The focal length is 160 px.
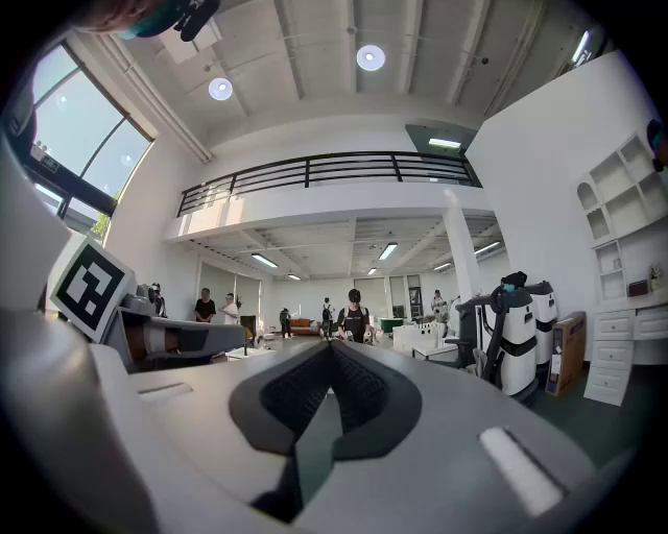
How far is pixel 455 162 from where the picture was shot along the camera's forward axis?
240.1 cm

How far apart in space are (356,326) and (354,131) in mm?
3844

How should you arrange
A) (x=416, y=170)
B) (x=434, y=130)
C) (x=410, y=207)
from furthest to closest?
(x=434, y=130)
(x=416, y=170)
(x=410, y=207)

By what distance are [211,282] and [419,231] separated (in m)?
5.79

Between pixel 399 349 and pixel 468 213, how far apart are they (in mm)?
3803

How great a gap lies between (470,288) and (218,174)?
5.17 meters

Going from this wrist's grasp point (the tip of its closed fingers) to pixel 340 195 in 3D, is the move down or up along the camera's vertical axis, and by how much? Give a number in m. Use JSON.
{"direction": "up", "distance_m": 1.010}

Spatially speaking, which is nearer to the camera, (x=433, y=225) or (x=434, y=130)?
(x=433, y=225)

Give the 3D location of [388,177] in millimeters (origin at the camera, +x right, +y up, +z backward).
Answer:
(925, 1453, -2377)

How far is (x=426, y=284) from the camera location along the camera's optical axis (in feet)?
17.89

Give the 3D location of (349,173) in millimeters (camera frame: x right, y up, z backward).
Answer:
(258, 1511, -2409)

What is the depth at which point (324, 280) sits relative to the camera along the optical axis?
19.134 feet

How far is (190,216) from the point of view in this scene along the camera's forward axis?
2321mm

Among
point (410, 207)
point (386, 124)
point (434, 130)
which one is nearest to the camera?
point (410, 207)

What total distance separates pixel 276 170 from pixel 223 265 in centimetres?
348.2

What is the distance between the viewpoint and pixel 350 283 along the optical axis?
583.1 centimetres

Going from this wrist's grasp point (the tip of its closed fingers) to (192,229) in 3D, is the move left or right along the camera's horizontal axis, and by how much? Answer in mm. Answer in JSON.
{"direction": "left", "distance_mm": 2515}

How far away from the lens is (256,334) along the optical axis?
5.15 metres

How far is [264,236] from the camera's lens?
10.444 feet

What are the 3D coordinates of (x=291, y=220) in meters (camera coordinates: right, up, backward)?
(-0.600, 0.629, -2.180)

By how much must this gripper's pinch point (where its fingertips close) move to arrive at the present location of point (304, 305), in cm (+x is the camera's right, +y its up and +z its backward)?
(-107.0, -144.5, -553.8)

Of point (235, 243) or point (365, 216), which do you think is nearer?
point (365, 216)

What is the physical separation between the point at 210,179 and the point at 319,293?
15.803 ft

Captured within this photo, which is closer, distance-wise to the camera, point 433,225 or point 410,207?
point 410,207

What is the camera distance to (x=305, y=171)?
2467mm

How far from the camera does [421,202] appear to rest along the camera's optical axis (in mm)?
1981

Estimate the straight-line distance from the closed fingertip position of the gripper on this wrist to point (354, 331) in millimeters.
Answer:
2328
